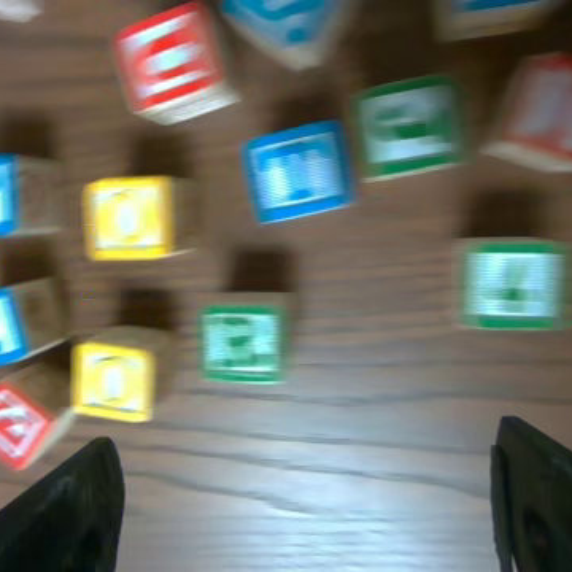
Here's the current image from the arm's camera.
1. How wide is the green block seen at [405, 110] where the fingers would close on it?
3.4 cm
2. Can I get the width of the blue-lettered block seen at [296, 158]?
3.6 cm
